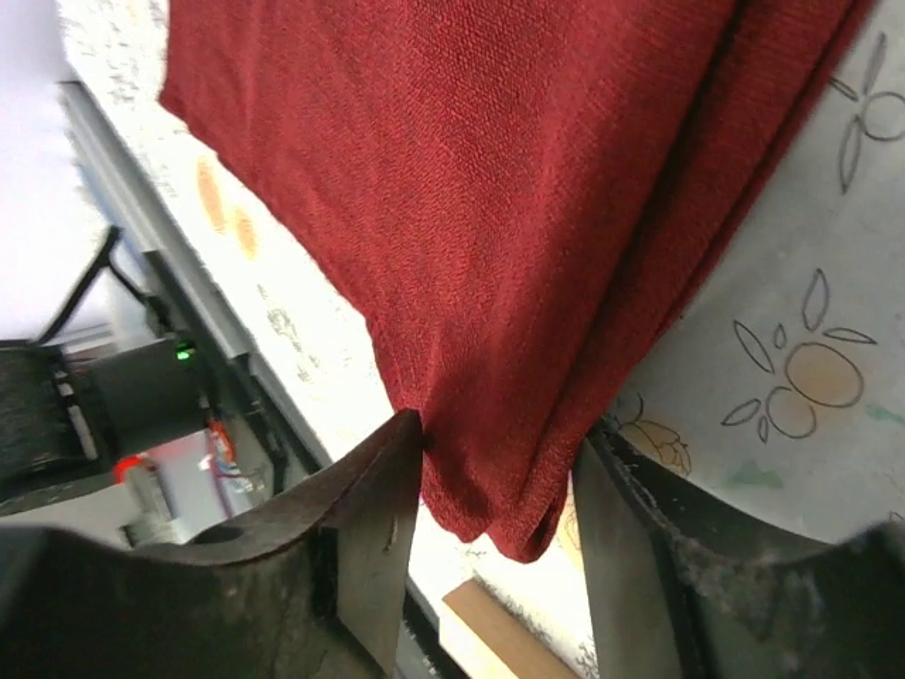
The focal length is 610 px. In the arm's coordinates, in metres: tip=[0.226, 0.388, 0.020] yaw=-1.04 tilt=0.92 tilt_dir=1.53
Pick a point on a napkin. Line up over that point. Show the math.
Napkin: at (515, 481)
Where the gripper would land: (496, 421)
Offset right in the image: about 0.015 m
Offset up in the image: about -0.006 m
Image right, in the arm's axes = (cos(yaw), sin(yaw)) = (cos(-1.04), sin(-1.04)) = (0.506, -0.862)
Image up, in the arm's axes = (-sin(yaw), cos(yaw)) = (0.862, 0.506)
Move = offset right * image right + offset up * image up = 0.015 * (0.506, -0.862) + (-0.006) * (0.862, 0.506) = (0.002, -0.016) m
Target = tip + move = (0.226, 0.388) + (0.002, -0.016) = (0.228, 0.372) m
Distance to move = sqrt(0.002^2 + (-0.016)^2) = 0.016 m
Already lined up (within 0.02 m)? 0.016 < 0.02, so yes
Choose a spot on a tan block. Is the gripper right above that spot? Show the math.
Tan block: at (515, 637)
Where the gripper would land: (496, 421)
Offset right in the image: about -0.008 m, ignoring height (the point only appears right of the landing spot because of the viewpoint)
Offset up in the image: about -0.092 m
Image right, in the arm's axes = (cos(yaw), sin(yaw)) = (cos(-1.04), sin(-1.04)) = (0.506, -0.862)
Image up, in the arm's axes = (-sin(yaw), cos(yaw)) = (0.862, 0.506)
Move = offset right * image right + offset up * image up = -0.008 * (0.506, -0.862) + (-0.092) * (0.862, 0.506) = (-0.083, -0.040) m
Target = tip + move = (0.226, 0.388) + (-0.083, -0.040) = (0.143, 0.348) m
Distance to move = sqrt((-0.083)^2 + (-0.040)^2) = 0.092 m
Lined up (within 0.02 m)? 0.092 >= 0.02, so no
